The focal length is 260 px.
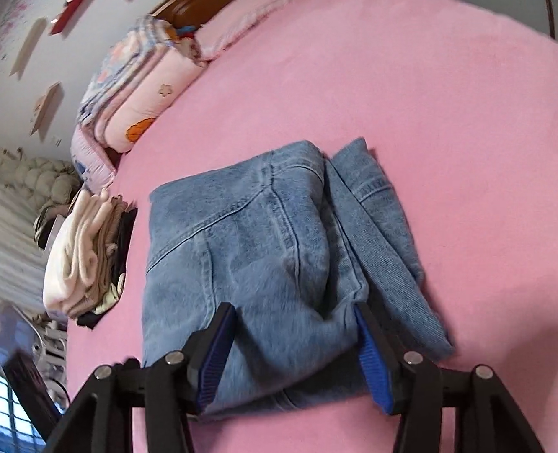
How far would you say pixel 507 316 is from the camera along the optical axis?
0.338 feet

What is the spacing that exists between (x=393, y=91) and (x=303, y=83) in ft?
0.593

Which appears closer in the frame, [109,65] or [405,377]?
[405,377]

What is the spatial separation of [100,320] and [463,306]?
693mm

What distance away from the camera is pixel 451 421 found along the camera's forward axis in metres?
0.090

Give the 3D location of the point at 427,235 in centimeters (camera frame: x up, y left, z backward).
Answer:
(-0.6, -10.6, -16.3)

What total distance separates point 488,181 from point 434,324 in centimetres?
12.0

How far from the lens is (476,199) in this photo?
0.148 m

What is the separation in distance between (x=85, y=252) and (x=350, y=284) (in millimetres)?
544

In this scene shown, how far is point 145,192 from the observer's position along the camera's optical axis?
62.2cm

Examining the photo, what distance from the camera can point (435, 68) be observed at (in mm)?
230

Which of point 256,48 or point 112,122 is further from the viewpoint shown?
point 112,122

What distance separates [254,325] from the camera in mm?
126

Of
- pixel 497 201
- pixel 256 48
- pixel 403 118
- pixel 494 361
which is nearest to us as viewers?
pixel 494 361

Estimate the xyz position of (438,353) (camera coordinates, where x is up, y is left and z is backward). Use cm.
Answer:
(-7.2, -9.1, -11.3)

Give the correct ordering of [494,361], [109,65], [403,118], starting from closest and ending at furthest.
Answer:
[494,361] → [403,118] → [109,65]

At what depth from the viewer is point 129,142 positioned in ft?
3.600

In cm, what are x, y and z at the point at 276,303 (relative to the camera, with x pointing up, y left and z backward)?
(-4.0, 0.2, -12.8)

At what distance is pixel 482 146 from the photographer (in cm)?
15.9

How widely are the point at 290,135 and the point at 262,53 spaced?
0.496 metres

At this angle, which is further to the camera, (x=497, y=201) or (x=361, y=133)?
(x=361, y=133)

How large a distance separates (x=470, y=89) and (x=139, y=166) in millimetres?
946

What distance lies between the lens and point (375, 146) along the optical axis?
9.16 inches
